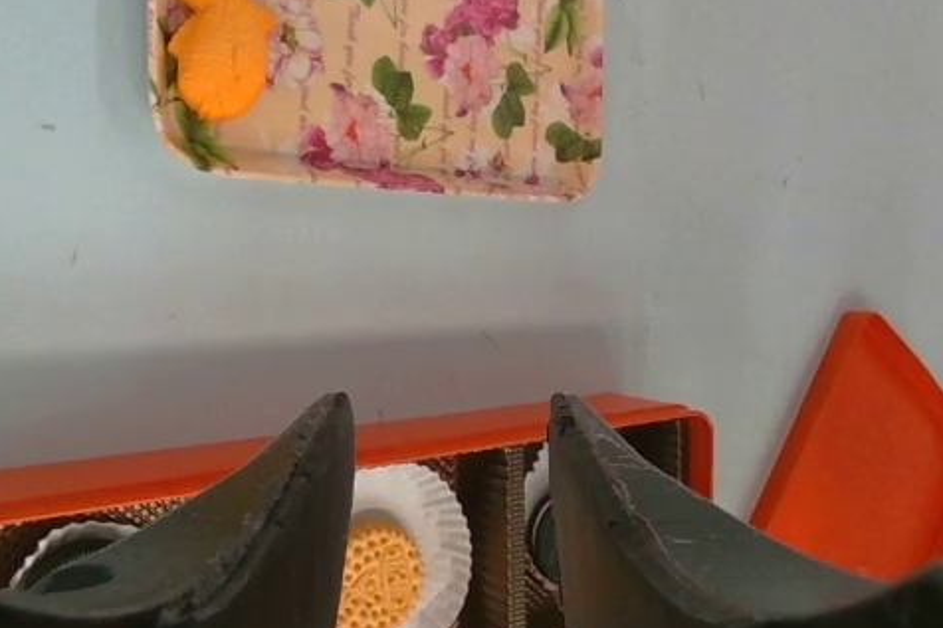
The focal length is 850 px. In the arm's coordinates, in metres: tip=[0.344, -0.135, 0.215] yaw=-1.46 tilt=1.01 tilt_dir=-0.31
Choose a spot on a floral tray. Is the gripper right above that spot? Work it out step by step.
Floral tray: pixel (438, 50)
Spot straight below the gripper: (159, 360)
Offset right in the image: about 0.119 m
Offset up in the image: about 0.135 m
Image right, in the arm's axes = (cos(yaw), sin(yaw)) = (cos(-1.46), sin(-1.46)) = (0.111, -0.994)
Image up, in the arm's axes = (-sin(yaw), cos(yaw)) = (0.994, 0.111)
Move = offset right * image right + offset up * image up = 0.119 * (0.111, -0.994) + 0.135 * (0.994, 0.111) = (0.147, -0.103) m
Goal = tip + move = (0.344, -0.135) + (0.147, -0.103) = (0.491, -0.238) m
Distance to move = sqrt(0.147^2 + (-0.103)^2) = 0.179 m
Lined up (within 0.02 m)? 0.179 >= 0.02, so no
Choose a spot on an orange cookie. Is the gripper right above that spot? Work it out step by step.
Orange cookie: pixel (387, 563)
Spot straight below the gripper: (159, 360)
Offset right in the image: about 0.090 m
Offset up in the image: about -0.087 m
Image right, in the arm's axes = (cos(yaw), sin(yaw)) = (cos(-1.46), sin(-1.46)) = (0.111, -0.994)
Image up, in the arm's axes = (-sin(yaw), cos(yaw)) = (0.994, 0.111)
Move = offset right * image right + offset up * image up = 0.090 * (0.111, -0.994) + (-0.087) * (0.994, 0.111) = (-0.076, -0.099) m
Goal = tip + move = (0.344, -0.135) + (-0.076, -0.099) = (0.268, -0.234) m
Distance to move = sqrt((-0.076)^2 + (-0.099)^2) = 0.125 m
Lined up (within 0.02 m)? 0.125 >= 0.02, so no
